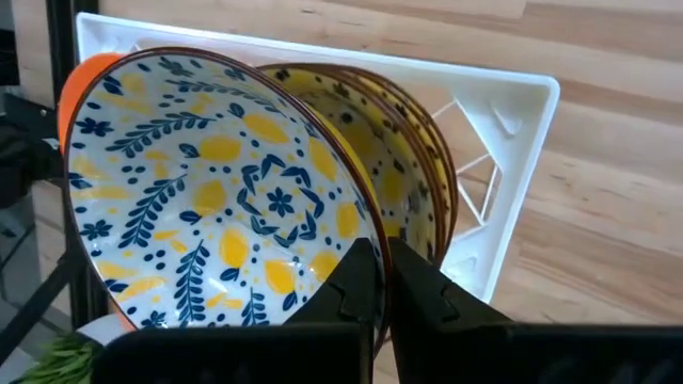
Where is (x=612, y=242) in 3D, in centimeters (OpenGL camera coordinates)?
(23.8, -4.5, -31.0)

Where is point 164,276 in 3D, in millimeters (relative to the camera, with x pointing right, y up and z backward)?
(-82, -37, -154)

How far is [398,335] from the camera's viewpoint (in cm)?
8.3

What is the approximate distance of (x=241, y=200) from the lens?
0.16m

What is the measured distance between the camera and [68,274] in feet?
1.89

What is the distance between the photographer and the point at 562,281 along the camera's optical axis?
1.095 feet

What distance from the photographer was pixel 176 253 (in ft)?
0.52

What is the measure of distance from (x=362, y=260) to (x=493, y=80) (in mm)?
137

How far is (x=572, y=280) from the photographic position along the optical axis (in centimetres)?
33.0

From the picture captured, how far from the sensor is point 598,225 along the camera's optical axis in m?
0.31

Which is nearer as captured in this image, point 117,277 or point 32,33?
point 117,277

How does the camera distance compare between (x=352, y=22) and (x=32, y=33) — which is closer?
(x=352, y=22)

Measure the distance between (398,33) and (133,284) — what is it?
0.30 m

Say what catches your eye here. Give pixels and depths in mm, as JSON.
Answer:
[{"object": "patterned bowl", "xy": [208, 192], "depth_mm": 159}]

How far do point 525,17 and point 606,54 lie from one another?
0.233 ft

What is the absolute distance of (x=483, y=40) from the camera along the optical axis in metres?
0.31

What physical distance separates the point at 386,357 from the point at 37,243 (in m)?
0.71

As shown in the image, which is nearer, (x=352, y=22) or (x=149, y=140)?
(x=149, y=140)
